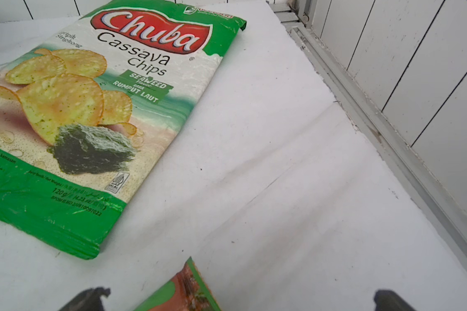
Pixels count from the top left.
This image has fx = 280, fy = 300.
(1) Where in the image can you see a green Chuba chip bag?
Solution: (x=67, y=113)
